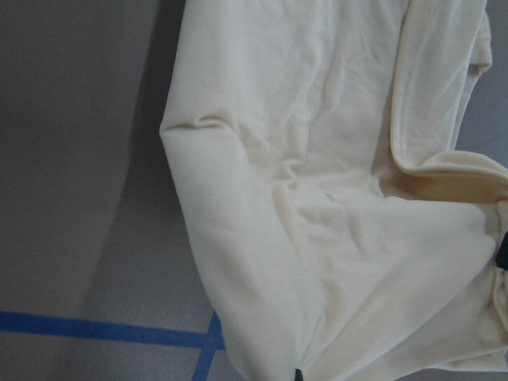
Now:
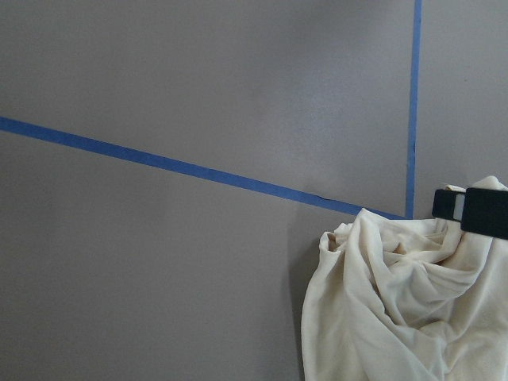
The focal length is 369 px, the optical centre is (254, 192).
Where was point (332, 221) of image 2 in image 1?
out of view
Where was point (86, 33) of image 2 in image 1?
out of view
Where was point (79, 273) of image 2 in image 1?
out of view
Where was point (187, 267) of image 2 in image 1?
out of view
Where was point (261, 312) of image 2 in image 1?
out of view
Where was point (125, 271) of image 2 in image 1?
out of view
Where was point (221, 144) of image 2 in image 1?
out of view
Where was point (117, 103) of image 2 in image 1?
out of view
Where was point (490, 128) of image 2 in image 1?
out of view
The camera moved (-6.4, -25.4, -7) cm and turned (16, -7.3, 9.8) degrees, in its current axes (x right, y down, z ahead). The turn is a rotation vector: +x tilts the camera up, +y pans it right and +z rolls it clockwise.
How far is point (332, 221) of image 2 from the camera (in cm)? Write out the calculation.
Match in image 1: out of view, so can't triangulate
Depth by eye ≈ 34.4 cm
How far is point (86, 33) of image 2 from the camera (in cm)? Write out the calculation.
Match in image 1: out of view, so can't triangulate
Depth by eye ≈ 30.0 cm
